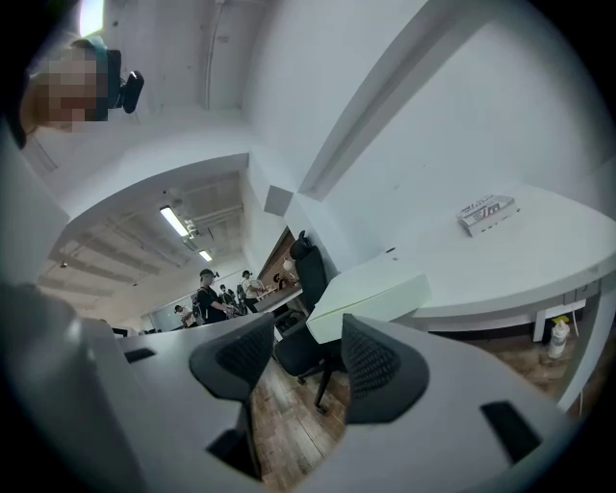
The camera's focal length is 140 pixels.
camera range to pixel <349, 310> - 24.1 cm
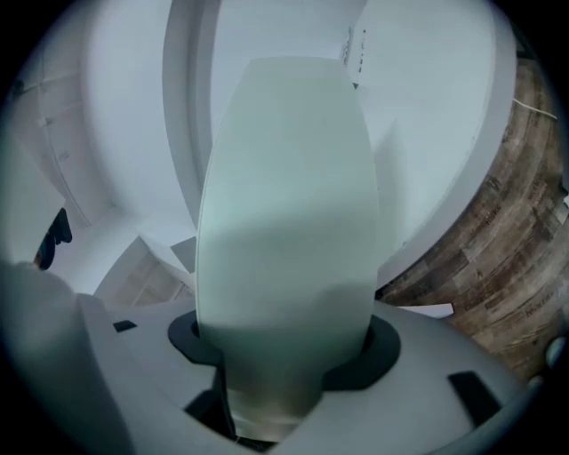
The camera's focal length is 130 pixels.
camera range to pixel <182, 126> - 46.7 cm
